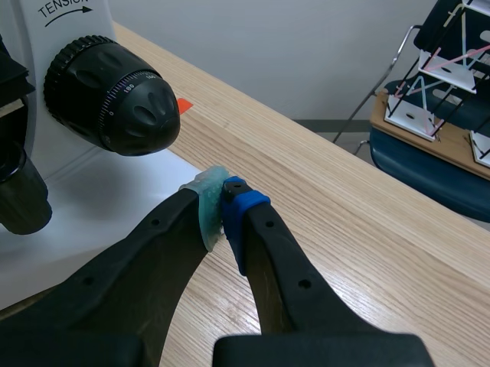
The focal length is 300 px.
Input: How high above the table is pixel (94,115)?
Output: 13.4 centimeters.
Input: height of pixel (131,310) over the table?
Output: 16.2 centimeters.
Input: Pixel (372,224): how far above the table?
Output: 0.0 centimeters.
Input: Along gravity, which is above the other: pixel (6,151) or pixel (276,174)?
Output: Pixel (6,151).
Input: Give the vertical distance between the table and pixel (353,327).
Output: 18.6 centimeters.
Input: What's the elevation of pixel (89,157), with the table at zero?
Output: 6.9 centimeters.
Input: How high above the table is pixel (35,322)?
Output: 17.7 centimeters.
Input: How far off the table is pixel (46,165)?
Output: 8.0 centimeters.
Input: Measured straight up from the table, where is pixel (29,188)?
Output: 11.9 centimeters.
